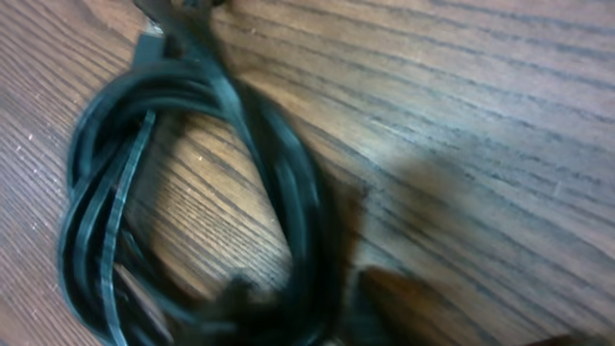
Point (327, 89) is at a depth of 0.115 m.
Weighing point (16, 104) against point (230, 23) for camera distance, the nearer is point (230, 23).
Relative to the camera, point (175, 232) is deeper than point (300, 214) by 0.032 m.
